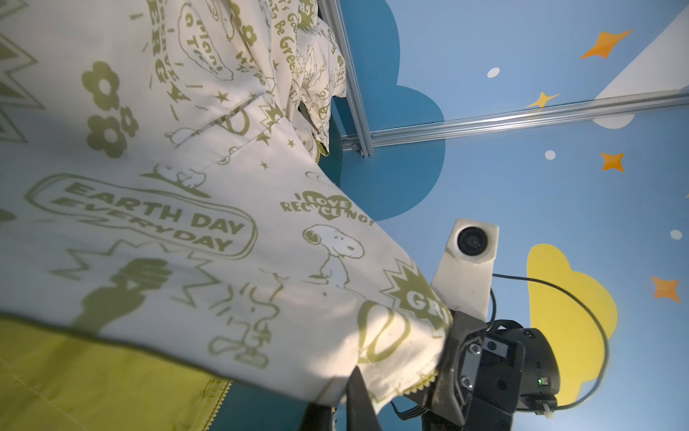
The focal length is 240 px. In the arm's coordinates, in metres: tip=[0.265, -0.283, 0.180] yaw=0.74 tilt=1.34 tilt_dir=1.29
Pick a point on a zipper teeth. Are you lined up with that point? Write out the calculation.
Zipper teeth: pixel (216, 409)
Spot straight below the gripper: (52, 342)
Offset right in the picture ≈ 0.115 m
Offset up in the picture ≈ -0.096 m
Picture right, in the arm's axes = (cos(yaw), sin(yaw)) = (cos(0.74), sin(0.74)) = (0.738, 0.674)
Picture up, in the arm's axes = (-sin(yaw), cos(yaw)) = (-0.674, 0.738)
Move = offset right · picture right + offset up · picture up = 0.115 · (0.738, 0.674) + (-0.096) · (-0.674, 0.738) = (0.150, 0.007) m
Target = tip + move = (0.265, -0.283) + (0.150, 0.007) = (0.415, -0.276) m
Length of the move = √(0.150² + 0.007²) = 0.150 m
Lined up (within 0.02 m)? 0.150 ≥ 0.02, so no
